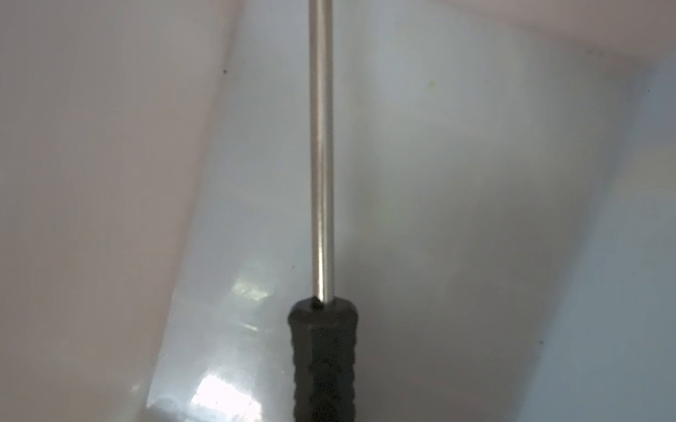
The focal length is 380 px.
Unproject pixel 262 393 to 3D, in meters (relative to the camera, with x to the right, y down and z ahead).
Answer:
(-0.023, 0.052, 0.110)

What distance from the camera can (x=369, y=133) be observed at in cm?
10.4

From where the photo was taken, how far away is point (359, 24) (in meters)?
0.10

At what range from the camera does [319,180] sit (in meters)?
0.10

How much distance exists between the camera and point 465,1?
0.327 ft

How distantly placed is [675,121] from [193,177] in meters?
0.12

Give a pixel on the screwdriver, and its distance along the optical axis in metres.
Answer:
(322, 362), 0.082 metres

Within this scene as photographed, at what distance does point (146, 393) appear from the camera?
0.364ft

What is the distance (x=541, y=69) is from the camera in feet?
0.33

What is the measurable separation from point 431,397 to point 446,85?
0.08m

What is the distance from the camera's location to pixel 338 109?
104 mm

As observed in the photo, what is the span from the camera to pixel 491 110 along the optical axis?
0.10 meters

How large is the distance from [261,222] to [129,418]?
7.2 centimetres

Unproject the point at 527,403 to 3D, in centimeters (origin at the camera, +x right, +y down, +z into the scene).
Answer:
(5.4, 5.1, 10.5)

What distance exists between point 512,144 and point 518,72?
1.7 cm
